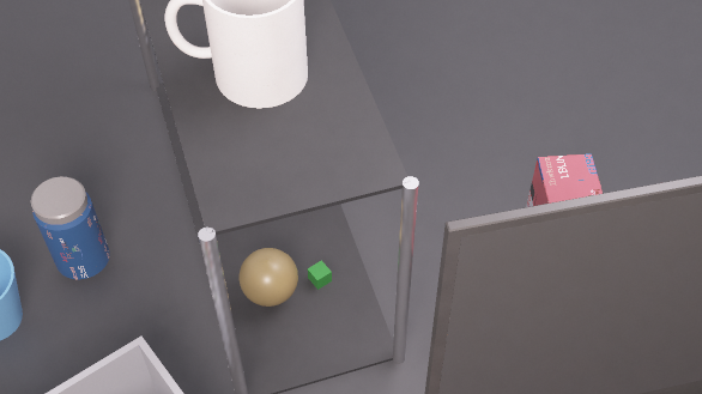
The estimated distance from the monitor @ [684, 314] to the mug @ [250, 44] is 42.6 cm.
The monitor @ [684, 314] lies at roughly 80.3 cm from the camera.
From the surface at [649, 302] to the surface at [155, 80] it is 80.4 cm.
The mug @ [250, 44] lies at roughly 85.7 cm from the camera.
The camera's distance to the surface at [597, 105] comes out to 135.5 cm.
The picture puts the surface at [101, 109] at a depth of 135.3 cm.
Between the surface at [649, 302] and the surface at [155, 80], the one closer to the camera is the surface at [649, 302].
